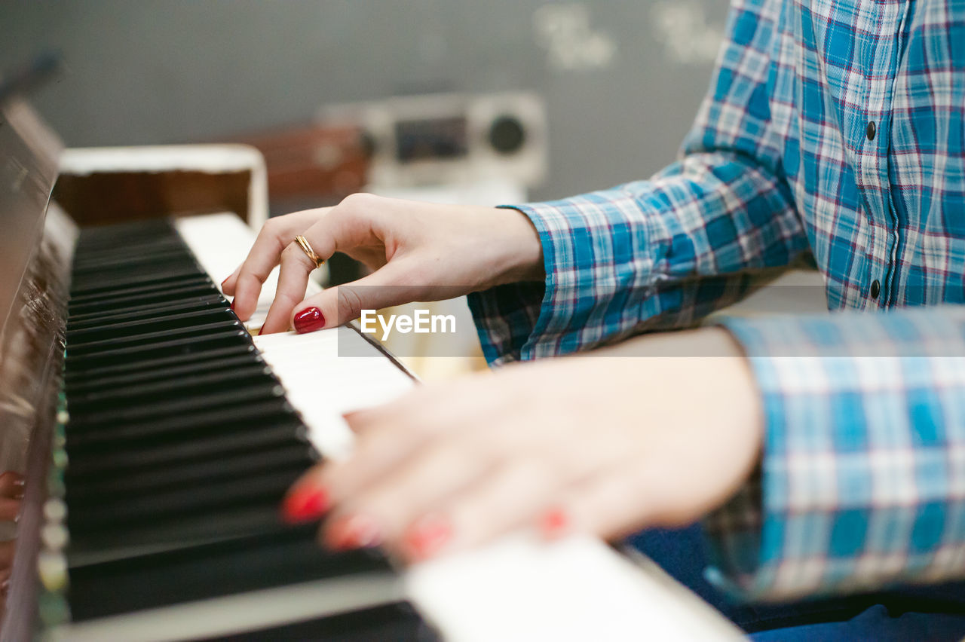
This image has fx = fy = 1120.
Q1. Looking at this photo, is the shirt cuff at pixel (525, 302) or the black piano key at pixel (211, 570) farther from where the picture was taken?
A1. the shirt cuff

Q2. Determine the length of the black piano key at pixel (211, 570).
A2. 91 millimetres

